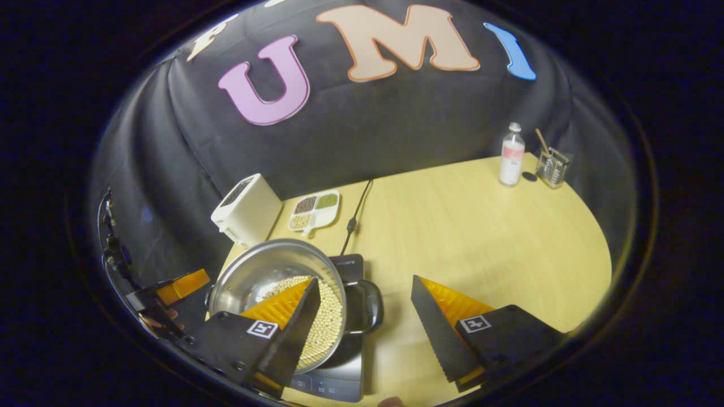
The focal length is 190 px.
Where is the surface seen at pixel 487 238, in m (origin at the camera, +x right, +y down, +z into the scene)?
(0.260, 0.073, 0.307)

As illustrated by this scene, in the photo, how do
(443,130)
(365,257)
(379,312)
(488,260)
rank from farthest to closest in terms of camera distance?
(443,130)
(365,257)
(488,260)
(379,312)

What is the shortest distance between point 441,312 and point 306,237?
0.431 meters

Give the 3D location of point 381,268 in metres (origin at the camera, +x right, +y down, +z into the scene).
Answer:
(0.038, 0.136, 0.341)

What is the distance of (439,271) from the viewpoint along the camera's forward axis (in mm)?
296

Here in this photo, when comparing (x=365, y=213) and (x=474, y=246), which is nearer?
(x=474, y=246)

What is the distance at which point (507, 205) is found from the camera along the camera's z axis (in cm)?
34.6

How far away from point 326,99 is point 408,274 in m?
0.493

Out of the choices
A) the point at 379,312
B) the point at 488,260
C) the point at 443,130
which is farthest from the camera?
the point at 443,130

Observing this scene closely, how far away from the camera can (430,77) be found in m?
0.315

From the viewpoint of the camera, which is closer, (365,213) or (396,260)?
(396,260)

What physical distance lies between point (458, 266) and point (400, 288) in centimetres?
11.7

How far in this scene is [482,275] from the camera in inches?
10.07

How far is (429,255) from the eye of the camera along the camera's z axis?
0.330m

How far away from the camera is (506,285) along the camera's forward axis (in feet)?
0.712

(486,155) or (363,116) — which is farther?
(486,155)

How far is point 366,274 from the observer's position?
33.9cm

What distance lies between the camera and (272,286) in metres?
0.288

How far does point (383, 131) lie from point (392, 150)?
0.247 feet

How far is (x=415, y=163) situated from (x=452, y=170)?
0.125 meters

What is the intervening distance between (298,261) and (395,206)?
29.4cm

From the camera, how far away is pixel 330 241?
1.431 ft

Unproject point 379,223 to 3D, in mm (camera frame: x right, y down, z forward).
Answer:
(43, 42, 441)
